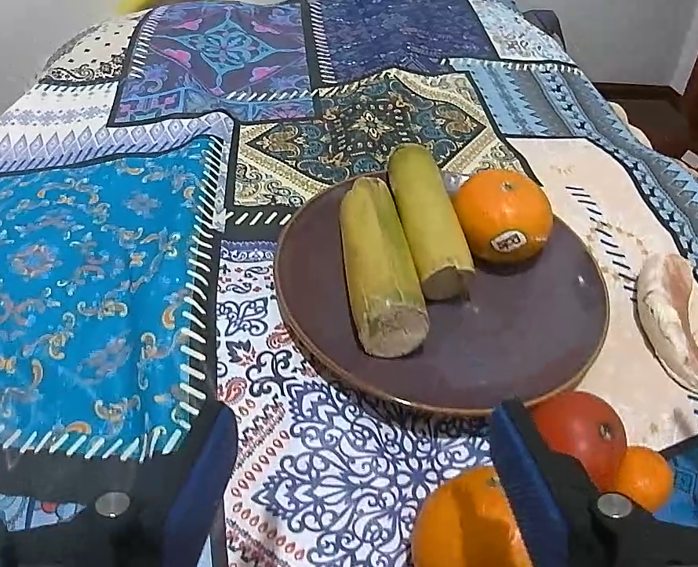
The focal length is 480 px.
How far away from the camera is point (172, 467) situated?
0.273 ft

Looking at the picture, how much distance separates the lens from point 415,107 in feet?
1.385

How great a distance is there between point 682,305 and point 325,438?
9.58 inches

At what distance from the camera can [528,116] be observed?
17.16 inches

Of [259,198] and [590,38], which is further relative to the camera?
[590,38]

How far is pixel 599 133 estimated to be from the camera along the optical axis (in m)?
0.435

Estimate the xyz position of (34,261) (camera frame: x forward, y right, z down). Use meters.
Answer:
(0.266, -0.204, -0.014)

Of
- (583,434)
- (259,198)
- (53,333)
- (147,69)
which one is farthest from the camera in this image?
(147,69)

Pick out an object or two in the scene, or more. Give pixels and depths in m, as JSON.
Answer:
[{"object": "pale peeled pomelo wedge", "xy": [671, 321], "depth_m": 0.254}, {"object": "large orange", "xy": [467, 549], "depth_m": 0.141}, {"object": "red fruit", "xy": [581, 427], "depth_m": 0.176}, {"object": "small orange", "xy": [644, 478], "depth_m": 0.176}, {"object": "sticker", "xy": [510, 244], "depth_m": 0.267}, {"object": "dark round plate", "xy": [522, 345], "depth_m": 0.248}]

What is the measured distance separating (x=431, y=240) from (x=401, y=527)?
147 millimetres

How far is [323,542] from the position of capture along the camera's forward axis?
185mm

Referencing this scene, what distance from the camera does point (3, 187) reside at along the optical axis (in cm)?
33.2

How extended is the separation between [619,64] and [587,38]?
0.253 meters

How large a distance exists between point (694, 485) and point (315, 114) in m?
0.413

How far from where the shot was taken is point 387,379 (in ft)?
0.726

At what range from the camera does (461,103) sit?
42.5cm

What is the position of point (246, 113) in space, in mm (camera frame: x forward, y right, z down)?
(421, -95, -157)

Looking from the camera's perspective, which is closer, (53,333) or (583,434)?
(583,434)
